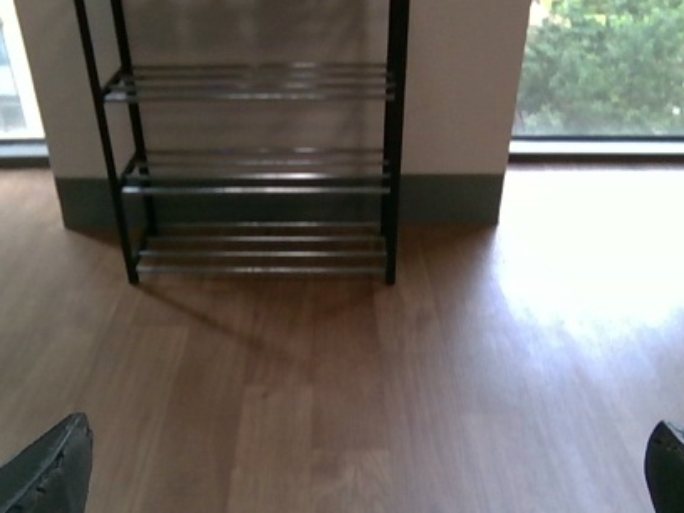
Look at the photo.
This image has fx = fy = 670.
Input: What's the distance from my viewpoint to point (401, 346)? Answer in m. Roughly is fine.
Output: 1.08 m
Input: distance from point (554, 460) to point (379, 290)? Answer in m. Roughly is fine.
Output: 0.45 m
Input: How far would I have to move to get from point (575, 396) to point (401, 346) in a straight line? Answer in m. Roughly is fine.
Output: 0.27 m
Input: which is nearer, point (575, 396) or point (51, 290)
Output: point (575, 396)
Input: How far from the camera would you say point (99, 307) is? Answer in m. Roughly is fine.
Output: 1.15 m
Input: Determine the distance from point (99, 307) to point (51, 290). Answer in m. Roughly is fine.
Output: 0.12 m
